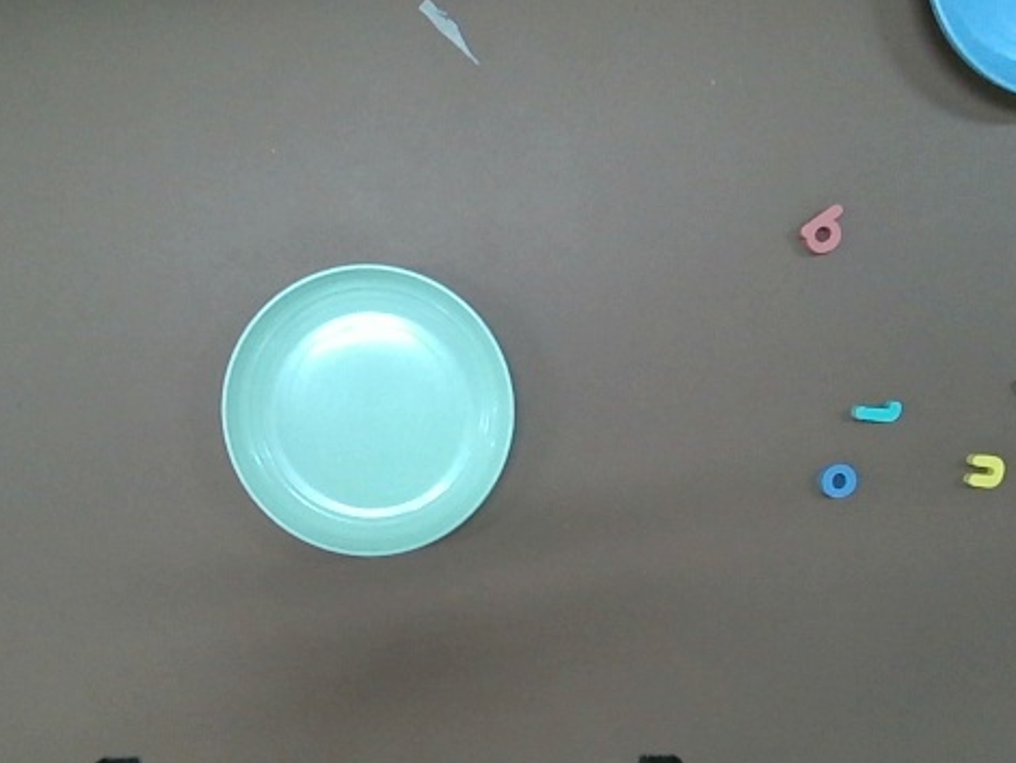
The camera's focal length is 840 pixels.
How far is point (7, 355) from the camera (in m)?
0.58
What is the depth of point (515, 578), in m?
0.61
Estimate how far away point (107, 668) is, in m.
0.61
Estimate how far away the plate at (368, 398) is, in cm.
57.1
